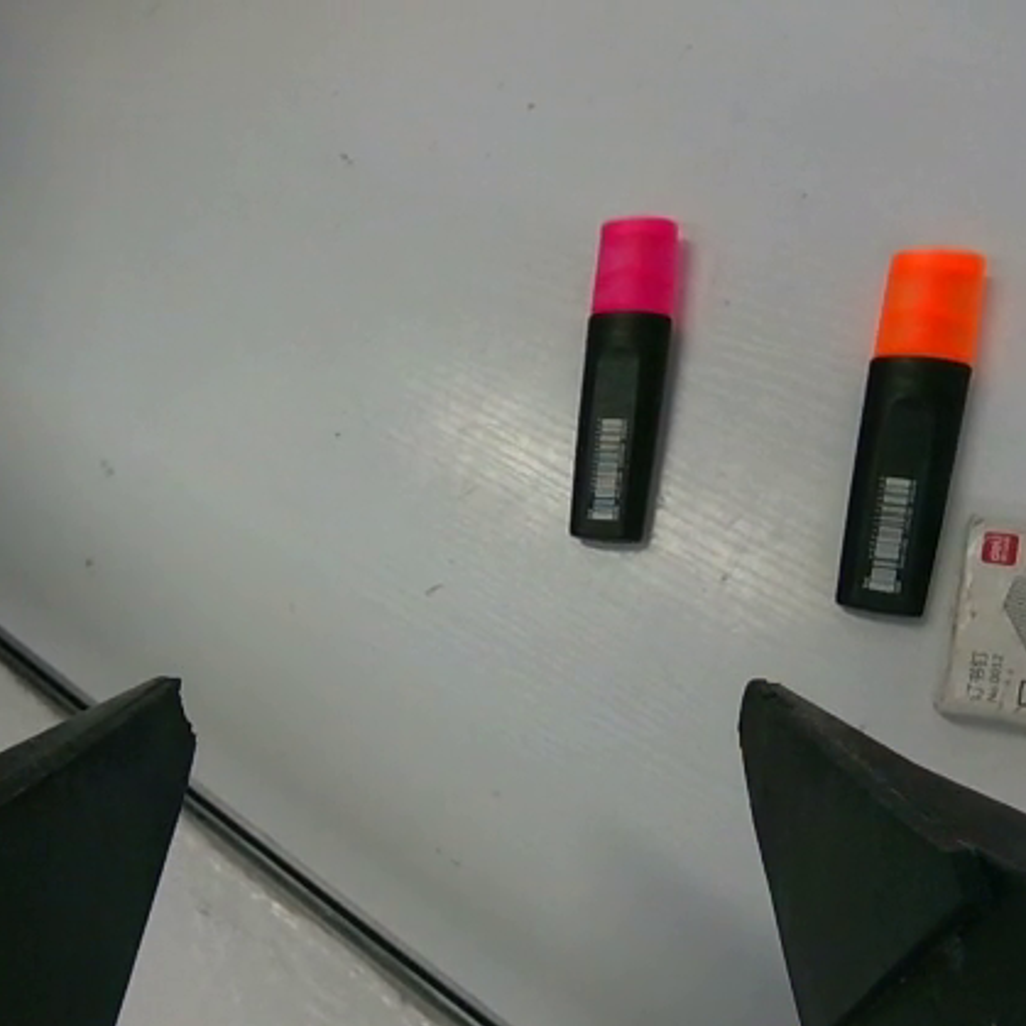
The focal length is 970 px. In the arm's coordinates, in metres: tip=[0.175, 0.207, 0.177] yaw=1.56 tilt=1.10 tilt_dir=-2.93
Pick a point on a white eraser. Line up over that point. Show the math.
White eraser: pixel (1014, 620)
Spot straight below the gripper: (696, 731)
Error right in the image ≈ 0.089 m
Error up in the image ≈ 0.028 m
Image right, in the arm's axes = (cos(yaw), sin(yaw)) = (cos(1.56), sin(1.56)) = (0.011, 1.000)
Image up, in the arm's axes = (-sin(yaw), cos(yaw)) = (-1.000, 0.011)
Move = error right · image right + error up · image up = 0.089 · (0.011, 1.000) + 0.028 · (-1.000, 0.011) = (-0.027, 0.089) m
Target = tip + move = (0.175, 0.207) + (-0.027, 0.089) = (0.148, 0.296) m
Distance to move = √((-0.027)² + 0.089²) = 0.093 m
Lined up to begin with (within 0.02 m)? 0.093 ≥ 0.02, so no
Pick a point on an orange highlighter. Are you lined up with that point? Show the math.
Orange highlighter: pixel (912, 429)
Spot straight below the gripper: (696, 731)
Error right in the image ≈ 0.068 m
Error up in the image ≈ 0.083 m
Image right, in the arm's axes = (cos(yaw), sin(yaw)) = (cos(1.56), sin(1.56)) = (0.011, 1.000)
Image up, in the arm's axes = (-sin(yaw), cos(yaw)) = (-1.000, 0.011)
Move = error right · image right + error up · image up = 0.068 · (0.011, 1.000) + 0.083 · (-1.000, 0.011) = (-0.082, 0.069) m
Target = tip + move = (0.175, 0.207) + (-0.082, 0.069) = (0.093, 0.276) m
Distance to move = √((-0.082)² + 0.069²) = 0.107 m
Lined up (within 0.02 m)? 0.107 ≥ 0.02, so no
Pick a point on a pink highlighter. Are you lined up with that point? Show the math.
Pink highlighter: pixel (625, 380)
Spot straight below the gripper: (696, 731)
Error right in the image ≈ -0.014 m
Error up in the image ≈ 0.110 m
Image right, in the arm's axes = (cos(yaw), sin(yaw)) = (cos(1.56), sin(1.56)) = (0.011, 1.000)
Image up, in the arm's axes = (-sin(yaw), cos(yaw)) = (-1.000, 0.011)
Move = error right · image right + error up · image up = -0.014 · (0.011, 1.000) + 0.110 · (-1.000, 0.011) = (-0.110, -0.013) m
Target = tip + move = (0.175, 0.207) + (-0.110, -0.013) = (0.065, 0.194) m
Distance to move = √((-0.110)² + (-0.013)²) = 0.111 m
Lined up (within 0.02 m)? 0.111 ≥ 0.02, so no
